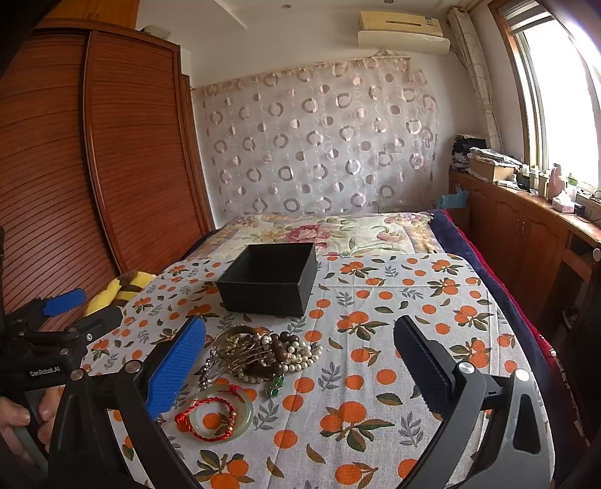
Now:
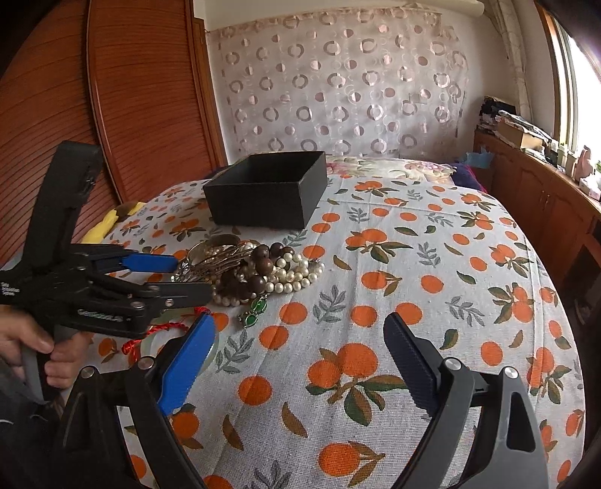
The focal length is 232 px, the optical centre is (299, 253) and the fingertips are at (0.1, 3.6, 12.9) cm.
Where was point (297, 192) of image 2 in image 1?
[297, 291]
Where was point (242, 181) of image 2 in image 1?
[248, 276]
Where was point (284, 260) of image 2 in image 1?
[293, 347]
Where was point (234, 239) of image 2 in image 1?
[249, 329]
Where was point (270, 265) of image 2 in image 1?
[285, 354]
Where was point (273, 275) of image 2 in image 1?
[287, 360]
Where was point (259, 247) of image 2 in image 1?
[273, 339]
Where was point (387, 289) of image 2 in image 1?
[370, 361]
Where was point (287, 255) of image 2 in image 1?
[294, 343]
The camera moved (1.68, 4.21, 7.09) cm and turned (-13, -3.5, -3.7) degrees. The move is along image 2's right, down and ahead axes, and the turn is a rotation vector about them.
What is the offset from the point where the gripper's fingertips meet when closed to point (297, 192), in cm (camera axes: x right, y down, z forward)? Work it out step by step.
In image 1: (297, 291)
Lens distortion: small
With the camera's turn undone = (297, 291) rotated by (13, 3.5, 3.7) degrees = (310, 238)
Disparity in y = 238 − 192 = 46 px
Pixels from centre = 238 − 253 = -15 px
Depth = (focal length × move down − pixels from centre × move ahead) / disparity = (232 × 4.21 − (-15) × 7.09) / 46 = (976.72 − (-106.35)) / 46 = 1083.07 / 46 = 23.5 cm
Right of the camera ≈ -0.2 cm
Down from the camera ≈ -6.4 cm
Offset = (right, down, depth) − fingertips = (-0.2, -6.4, 23.5) − (0.1, 3.6, 12.9) = (-0.3, -10.0, 10.6) cm
Would closing now pinch that exact spot? no
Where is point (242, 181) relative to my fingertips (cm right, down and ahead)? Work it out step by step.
In image 1: (248, 276)
Lens distortion: too large to triangulate
Depth by eye ≈ 33.2 cm
Right of the camera ≈ -8.7 cm
Down from the camera ≈ -11.0 cm
Offset = (right, down, depth) − fingertips = (-8.7, -11.0, 33.2) − (0.1, 3.6, 12.9) = (-8.8, -14.6, 20.3) cm
Would closing now pinch that exact spot? no
